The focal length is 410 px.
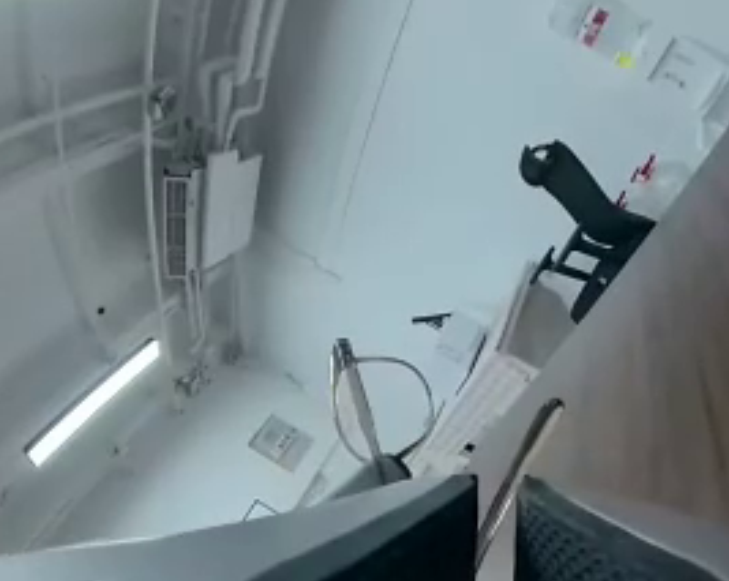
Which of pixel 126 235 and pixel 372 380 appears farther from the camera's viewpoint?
pixel 372 380

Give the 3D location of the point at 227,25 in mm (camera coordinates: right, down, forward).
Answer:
(-965, -1663, 2489)

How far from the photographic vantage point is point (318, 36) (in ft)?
8.296

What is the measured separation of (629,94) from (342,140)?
1859 millimetres

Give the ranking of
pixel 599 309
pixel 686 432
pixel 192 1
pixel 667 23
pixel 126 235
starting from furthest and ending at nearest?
pixel 126 235 > pixel 192 1 > pixel 667 23 > pixel 599 309 > pixel 686 432

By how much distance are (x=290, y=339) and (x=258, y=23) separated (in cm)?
294.8

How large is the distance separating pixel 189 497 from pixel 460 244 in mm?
3475

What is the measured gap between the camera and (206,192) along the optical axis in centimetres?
281.8

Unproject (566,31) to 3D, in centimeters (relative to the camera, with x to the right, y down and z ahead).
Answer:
(90.4, -129.0, 164.3)

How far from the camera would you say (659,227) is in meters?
0.537

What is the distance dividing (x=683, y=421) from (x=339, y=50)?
9.201 ft

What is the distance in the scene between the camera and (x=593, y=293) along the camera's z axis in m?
1.776

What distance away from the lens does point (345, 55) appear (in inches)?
98.37

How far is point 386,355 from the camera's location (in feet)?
12.244

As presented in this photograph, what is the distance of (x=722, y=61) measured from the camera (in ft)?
4.449

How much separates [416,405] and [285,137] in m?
2.589

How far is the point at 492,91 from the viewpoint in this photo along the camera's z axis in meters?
2.116

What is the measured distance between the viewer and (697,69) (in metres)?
1.320

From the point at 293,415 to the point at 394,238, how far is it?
2.479 m

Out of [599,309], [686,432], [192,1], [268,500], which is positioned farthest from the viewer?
[268,500]

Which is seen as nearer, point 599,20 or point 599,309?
point 599,309

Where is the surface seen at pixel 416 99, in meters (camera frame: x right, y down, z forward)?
(0.269, -1.162, 2.393)

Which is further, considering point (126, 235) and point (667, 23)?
point (126, 235)
